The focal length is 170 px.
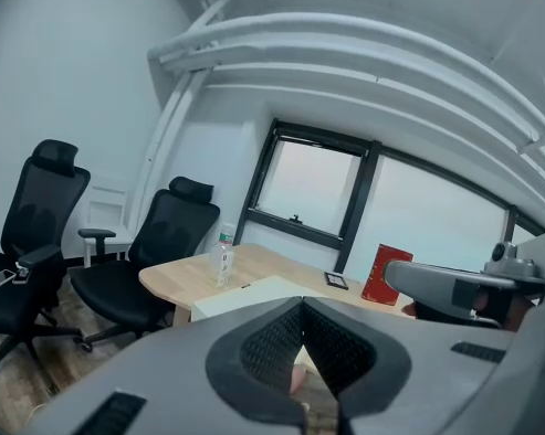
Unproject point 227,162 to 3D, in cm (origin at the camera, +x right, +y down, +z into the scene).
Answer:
(-35.9, -42.2, 127.2)

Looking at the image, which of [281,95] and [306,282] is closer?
[306,282]

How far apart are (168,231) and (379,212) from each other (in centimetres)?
158.0

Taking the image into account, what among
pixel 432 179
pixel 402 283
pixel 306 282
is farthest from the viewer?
pixel 432 179

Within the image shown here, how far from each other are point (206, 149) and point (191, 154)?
16.5 centimetres

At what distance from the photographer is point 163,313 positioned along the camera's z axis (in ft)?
2.19

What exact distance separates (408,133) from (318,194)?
84.2 cm

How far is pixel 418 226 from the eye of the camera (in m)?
1.06

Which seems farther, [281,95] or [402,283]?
[281,95]

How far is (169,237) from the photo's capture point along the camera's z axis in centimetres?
106.4

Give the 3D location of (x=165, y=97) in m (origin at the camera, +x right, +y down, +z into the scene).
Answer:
(-1.173, -1.231, 1.426)

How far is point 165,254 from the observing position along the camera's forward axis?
1.02 metres

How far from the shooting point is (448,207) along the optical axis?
0.96 meters

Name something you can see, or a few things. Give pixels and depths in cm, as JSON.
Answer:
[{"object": "light slab", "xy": [242, 296], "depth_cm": 41.1}]

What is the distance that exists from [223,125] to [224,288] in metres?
1.30

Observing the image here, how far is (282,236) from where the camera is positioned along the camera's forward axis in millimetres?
1431

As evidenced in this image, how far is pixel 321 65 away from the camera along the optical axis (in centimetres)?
81.5

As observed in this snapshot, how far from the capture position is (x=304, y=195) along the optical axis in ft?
4.58
